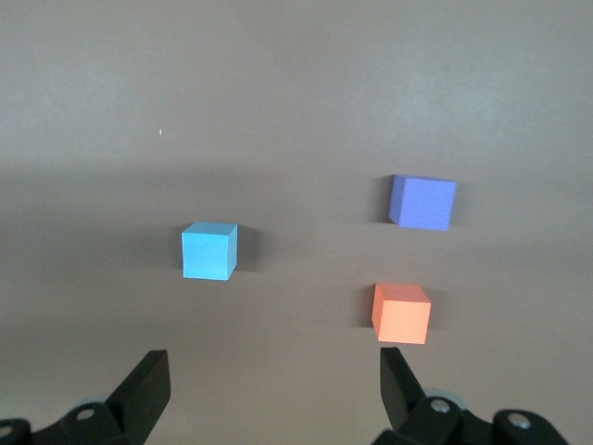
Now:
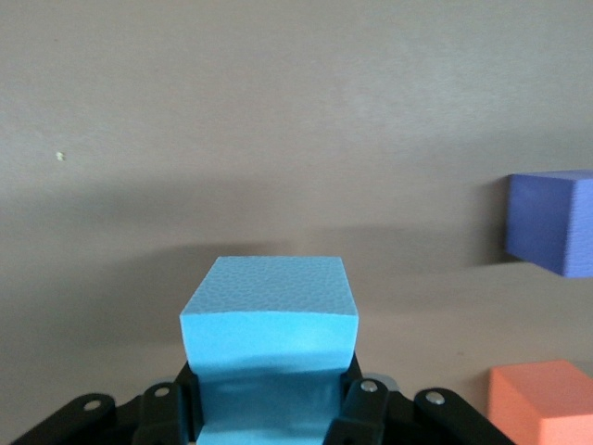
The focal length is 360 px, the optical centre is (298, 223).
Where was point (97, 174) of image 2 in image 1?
[178, 144]
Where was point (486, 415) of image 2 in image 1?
[371, 311]
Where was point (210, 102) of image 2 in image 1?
[240, 115]
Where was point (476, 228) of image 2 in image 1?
[373, 201]
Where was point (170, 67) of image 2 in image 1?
[222, 95]
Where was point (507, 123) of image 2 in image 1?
[395, 146]
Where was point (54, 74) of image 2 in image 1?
[165, 92]
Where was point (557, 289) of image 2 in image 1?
[417, 243]
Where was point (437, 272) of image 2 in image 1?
[350, 222]
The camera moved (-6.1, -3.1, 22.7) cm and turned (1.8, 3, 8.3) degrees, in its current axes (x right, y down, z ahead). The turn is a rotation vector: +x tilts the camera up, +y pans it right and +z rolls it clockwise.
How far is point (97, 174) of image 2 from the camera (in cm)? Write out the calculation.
In image 1: (178, 144)
Lens distortion: small
Corrected for the turn = (178, 144) rotated by (-1.8, -3, -8.3) degrees = (148, 174)
Disparity in x = 148 - 97 = 51 px
Pixels from centre = 148 - 298 = -150 px
Depth = (focal length * move right - pixels from centre * move ahead) / disparity = (360 * (-6.1) - (-150) * 22.7) / 51 = (-2196 - (-3405)) / 51 = 1209 / 51 = 23.7 cm
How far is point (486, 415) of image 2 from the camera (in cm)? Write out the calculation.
In image 1: (371, 311)
Lens distortion: small
Corrected for the turn = (371, 311) rotated by (-1.8, -3, -8.3) degrees = (365, 312)
Disparity in x = 365 - 486 = -121 px
Pixels from centre = 365 - 298 = 67 px
Depth = (focal length * move right - pixels from centre * move ahead) / disparity = (360 * (-6.1) - 67 * 22.7) / (-121) = (-2196 - 1520.9) / (-121) = -3716.9 / (-121) = 30.7 cm
